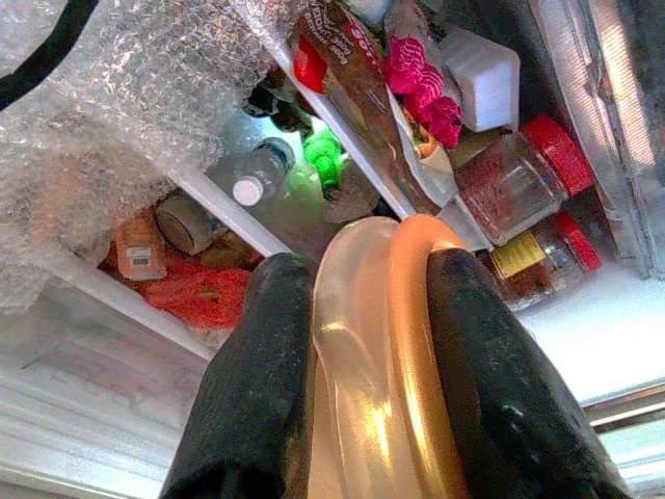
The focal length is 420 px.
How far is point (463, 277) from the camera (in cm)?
7.9
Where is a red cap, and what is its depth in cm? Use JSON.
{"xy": [543, 130], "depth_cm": 41.5}
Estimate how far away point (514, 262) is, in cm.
52.1
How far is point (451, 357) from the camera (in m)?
0.066
